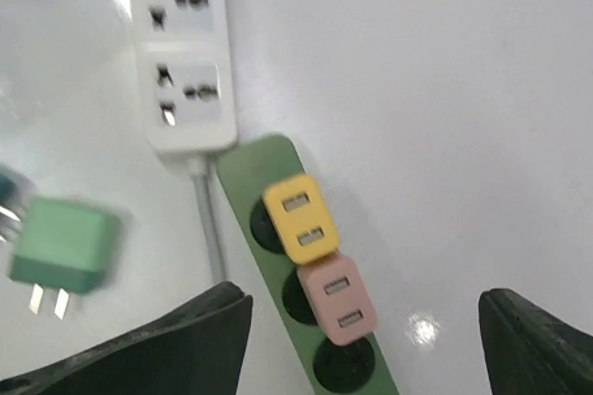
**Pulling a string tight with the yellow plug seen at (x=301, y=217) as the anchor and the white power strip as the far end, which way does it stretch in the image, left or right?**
left

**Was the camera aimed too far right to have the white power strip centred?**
yes

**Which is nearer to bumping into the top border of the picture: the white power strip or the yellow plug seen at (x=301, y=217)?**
the white power strip

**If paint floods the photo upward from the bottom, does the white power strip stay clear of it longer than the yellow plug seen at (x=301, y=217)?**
yes

